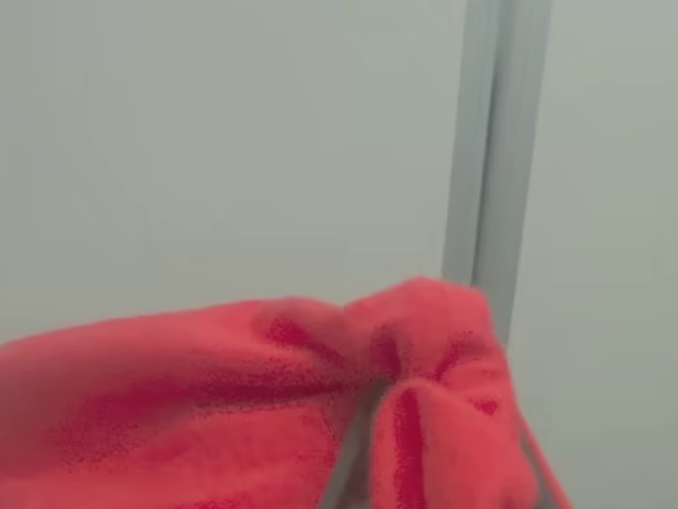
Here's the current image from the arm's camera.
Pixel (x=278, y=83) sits 55.5 cm from the camera.
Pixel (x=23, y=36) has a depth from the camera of 50.2 cm.
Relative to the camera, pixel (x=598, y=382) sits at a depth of 70.5 cm.
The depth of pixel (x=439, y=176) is 61.1 cm.
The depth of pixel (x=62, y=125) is 51.8 cm.
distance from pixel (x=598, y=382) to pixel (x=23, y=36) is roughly 52.6 cm
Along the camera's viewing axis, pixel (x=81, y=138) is 52.3 cm out.
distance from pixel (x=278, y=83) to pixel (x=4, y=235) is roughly 19.7 cm
